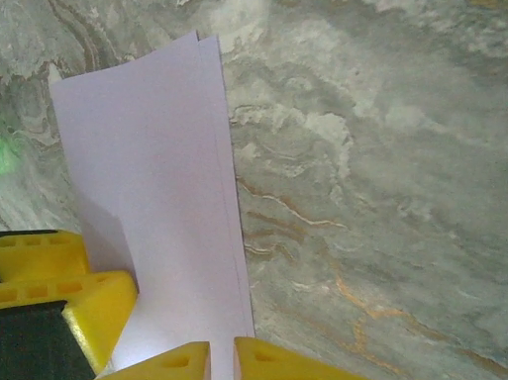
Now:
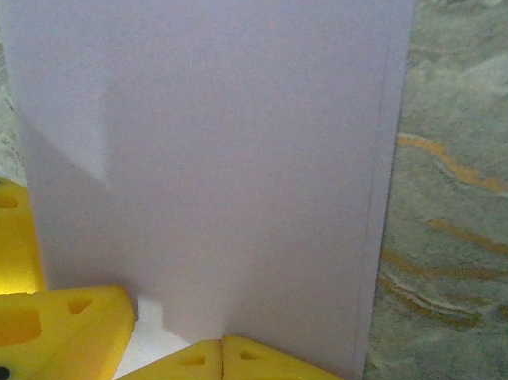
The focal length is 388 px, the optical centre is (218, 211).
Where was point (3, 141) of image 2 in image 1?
[60, 201]
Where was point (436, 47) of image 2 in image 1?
[233, 141]
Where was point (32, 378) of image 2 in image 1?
[84, 309]
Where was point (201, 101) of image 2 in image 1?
[158, 169]
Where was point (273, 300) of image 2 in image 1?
[204, 266]
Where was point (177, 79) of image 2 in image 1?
[146, 159]
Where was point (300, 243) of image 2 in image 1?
[208, 233]
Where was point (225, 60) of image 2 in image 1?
[164, 149]
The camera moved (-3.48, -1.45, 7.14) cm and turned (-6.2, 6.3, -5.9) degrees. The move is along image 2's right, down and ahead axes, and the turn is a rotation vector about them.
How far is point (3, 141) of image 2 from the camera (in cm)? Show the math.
Same point in image 1: (60, 201)
Lens distortion: small
Corrected for the turn = (60, 201) rotated by (6.2, -6.3, 5.9) degrees = (10, 137)
Shift in x = 10 − 3 = 7 px, too small to triangulate
Estimated depth ≈ 15.6 cm
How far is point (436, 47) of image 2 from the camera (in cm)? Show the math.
Same point in image 1: (233, 141)
Lens distortion: small
Corrected for the turn = (233, 141) rotated by (6.2, -6.3, 5.9) degrees = (200, 96)
Shift in x = 200 − 436 = -236 px
Pixels from centre = 200 − 218 = -18 px
Depth = (focal length × move right − pixels from centre × move ahead) / shift = (388 × (-3.48) − (-18) × 7.14) / (-236) = (-1350.24 − (-128.52)) / (-236) = -1221.72 / (-236) = 5.2 cm
